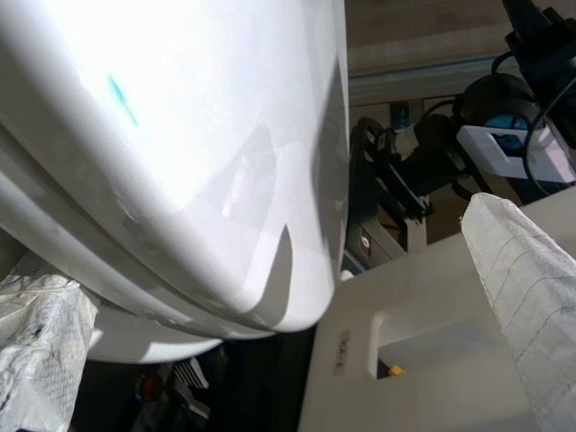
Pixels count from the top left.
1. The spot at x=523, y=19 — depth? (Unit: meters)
The spot at x=523, y=19 sits about 0.491 m away.
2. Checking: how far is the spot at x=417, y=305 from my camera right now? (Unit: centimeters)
Close to 33.5 cm.
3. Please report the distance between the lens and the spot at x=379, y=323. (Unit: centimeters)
About 35.0 cm.
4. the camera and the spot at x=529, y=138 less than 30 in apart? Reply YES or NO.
YES.
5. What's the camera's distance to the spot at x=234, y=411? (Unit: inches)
Close to 16.1 in.
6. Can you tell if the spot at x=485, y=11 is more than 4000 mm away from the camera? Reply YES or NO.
NO.
